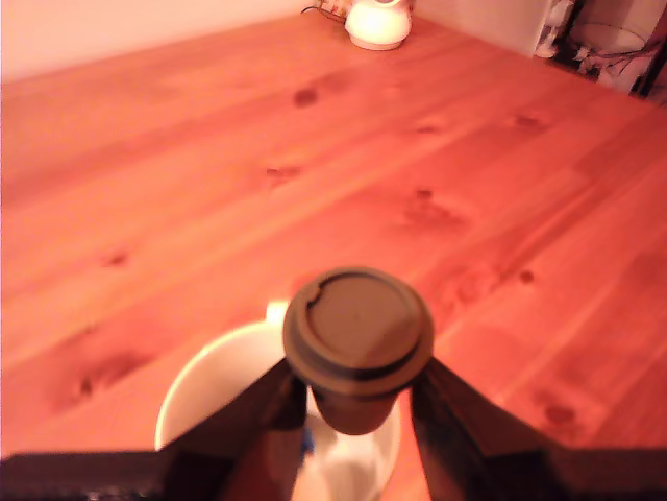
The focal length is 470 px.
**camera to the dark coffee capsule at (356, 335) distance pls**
0.102 meters

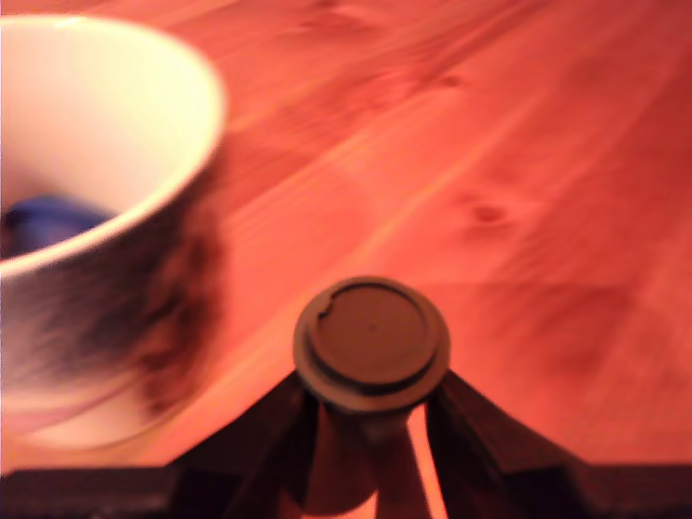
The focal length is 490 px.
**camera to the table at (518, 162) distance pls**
0.232 meters

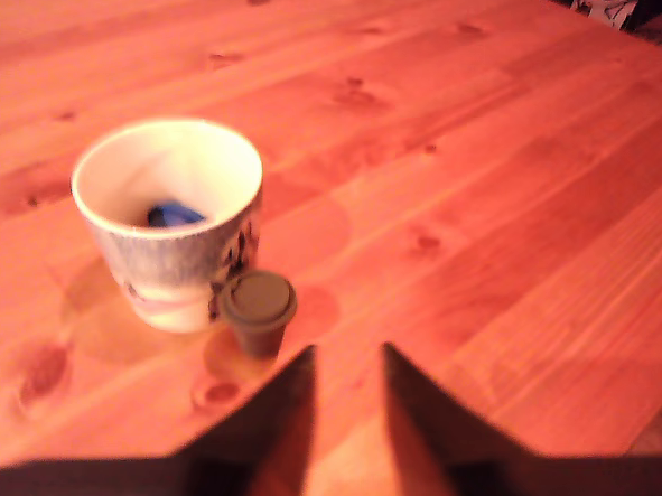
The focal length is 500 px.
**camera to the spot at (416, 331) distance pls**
0.280 meters

